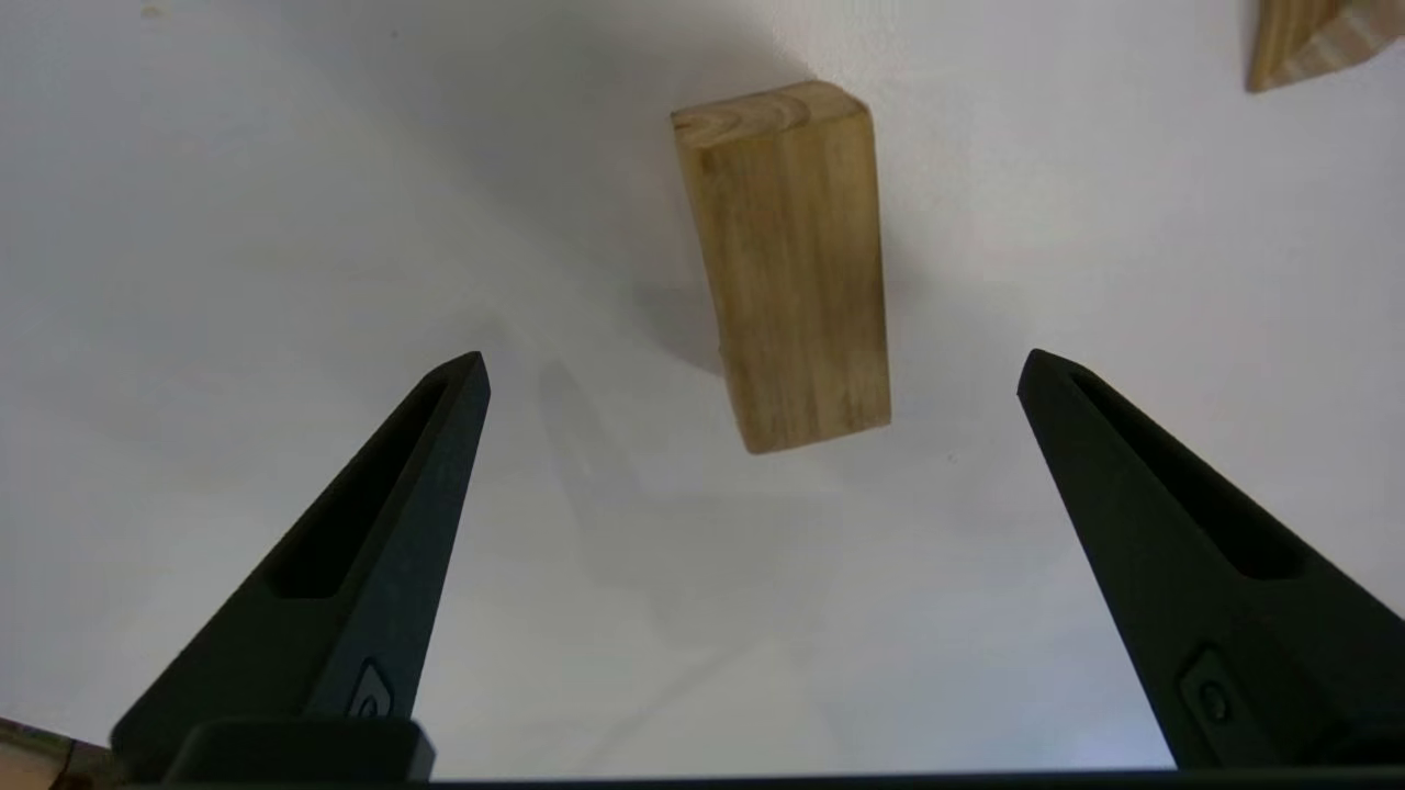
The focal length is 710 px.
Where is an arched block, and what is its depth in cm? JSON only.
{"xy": [788, 270], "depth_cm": 11.8}
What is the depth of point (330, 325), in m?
0.14
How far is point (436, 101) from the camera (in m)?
0.12
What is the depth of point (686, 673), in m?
0.22
